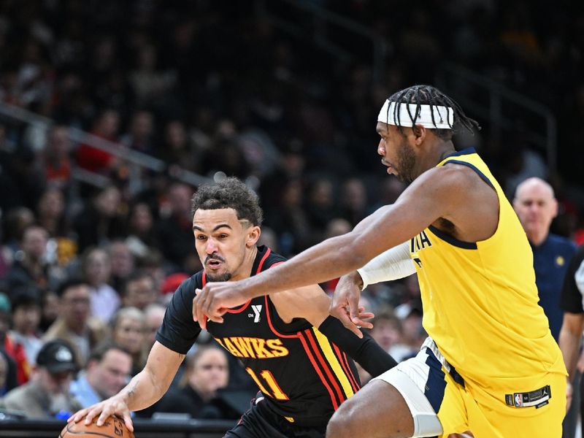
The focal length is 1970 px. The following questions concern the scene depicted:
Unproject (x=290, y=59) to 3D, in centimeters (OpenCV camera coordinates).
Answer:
(-2, -238, 2939)

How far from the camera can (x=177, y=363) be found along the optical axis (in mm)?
9898

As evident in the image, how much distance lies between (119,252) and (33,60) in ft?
12.9

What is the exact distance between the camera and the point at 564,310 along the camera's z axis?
11461 millimetres

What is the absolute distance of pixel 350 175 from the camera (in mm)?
26844

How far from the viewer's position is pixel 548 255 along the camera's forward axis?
42.1 ft

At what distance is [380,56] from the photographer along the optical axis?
30.5 m

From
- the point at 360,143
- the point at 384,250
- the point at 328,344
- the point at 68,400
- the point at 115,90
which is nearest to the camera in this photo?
the point at 384,250

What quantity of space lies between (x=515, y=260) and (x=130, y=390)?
241 cm

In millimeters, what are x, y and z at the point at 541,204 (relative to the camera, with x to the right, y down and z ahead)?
(1639, -94, 12937)

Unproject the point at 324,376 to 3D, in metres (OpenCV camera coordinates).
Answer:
(0.16, 0.76, 9.53)

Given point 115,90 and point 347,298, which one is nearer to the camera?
point 347,298

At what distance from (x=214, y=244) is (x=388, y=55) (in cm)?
2117

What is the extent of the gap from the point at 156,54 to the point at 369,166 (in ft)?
13.0

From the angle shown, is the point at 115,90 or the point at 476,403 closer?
the point at 476,403

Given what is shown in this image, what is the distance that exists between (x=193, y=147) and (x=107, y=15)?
8.81 ft

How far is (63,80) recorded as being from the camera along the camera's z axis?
23.2 meters

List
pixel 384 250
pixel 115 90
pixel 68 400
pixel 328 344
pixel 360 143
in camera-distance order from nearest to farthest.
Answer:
pixel 384 250, pixel 328 344, pixel 68 400, pixel 115 90, pixel 360 143

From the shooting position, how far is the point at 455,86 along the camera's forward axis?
101ft

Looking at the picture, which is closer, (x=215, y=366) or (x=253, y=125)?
(x=215, y=366)

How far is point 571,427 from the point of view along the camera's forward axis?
44.7 ft

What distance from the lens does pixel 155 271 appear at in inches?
788

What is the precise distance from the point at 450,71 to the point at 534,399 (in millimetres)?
22468
